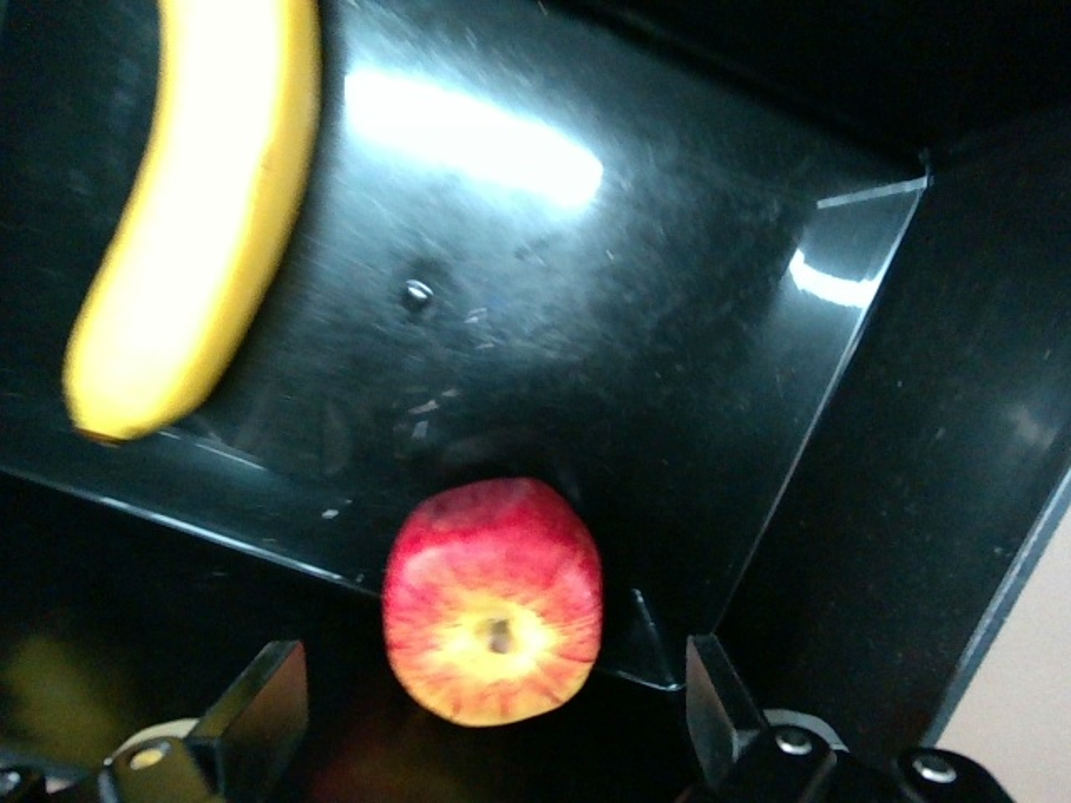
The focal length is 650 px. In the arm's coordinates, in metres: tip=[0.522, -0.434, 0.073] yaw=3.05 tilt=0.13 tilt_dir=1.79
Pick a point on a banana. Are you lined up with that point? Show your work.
Banana: pixel (184, 276)
Spot straight below the gripper: (501, 618)
Offset right in the picture ~ -0.085 m
Offset up in the picture ~ 0.096 m
Picture right, in the arm's axes = (cos(yaw), sin(yaw)) = (cos(3.05), sin(3.05)) = (-0.996, 0.091)
Picture up, in the arm's axes = (-sin(yaw), cos(yaw)) = (-0.091, -0.996)
Move = offset right * picture right + offset up * picture up = -0.085 * (-0.996, 0.091) + 0.096 * (-0.091, -0.996) = (0.076, -0.103) m
New position = tip + move = (0.522, -0.434) + (0.076, -0.103) = (0.598, -0.537) m
Length of the move = sqrt(0.076**2 + (-0.103)**2) = 0.128 m
Lined up (within 0.02 m)? 0.128 >= 0.02, so no
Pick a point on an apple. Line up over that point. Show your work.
Apple: pixel (492, 586)
Spot straight below the gripper: (501, 618)
Offset right in the picture ~ -0.002 m
Offset up in the picture ~ 0.010 m
Picture right, in the arm's axes = (cos(yaw), sin(yaw)) = (cos(3.05), sin(3.05)) = (-0.996, 0.091)
Picture up, in the arm's axes = (-sin(yaw), cos(yaw)) = (-0.091, -0.996)
Move = offset right * picture right + offset up * picture up = -0.002 * (-0.996, 0.091) + 0.010 * (-0.091, -0.996) = (0.001, -0.010) m
New position = tip + move = (0.522, -0.434) + (0.001, -0.010) = (0.523, -0.444) m
Length of the move = sqrt(0.001**2 + (-0.010)**2) = 0.010 m
Lined up to begin with (within 0.02 m)? 0.010 < 0.02, so yes
